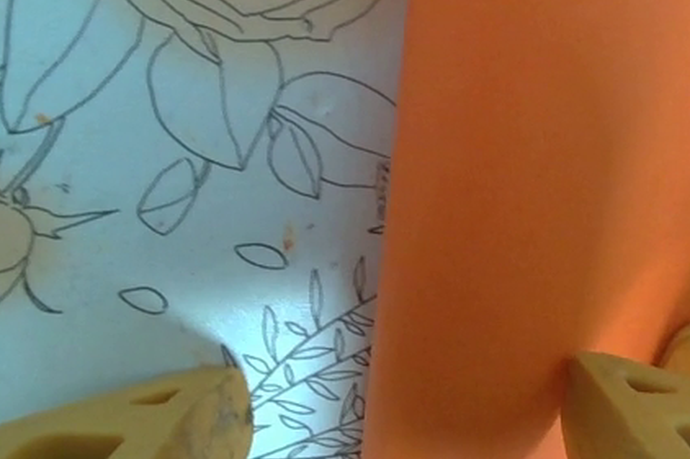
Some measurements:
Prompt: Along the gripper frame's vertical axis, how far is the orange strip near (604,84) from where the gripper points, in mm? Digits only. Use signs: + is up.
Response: 42

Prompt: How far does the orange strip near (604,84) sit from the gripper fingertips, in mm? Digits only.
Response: 52

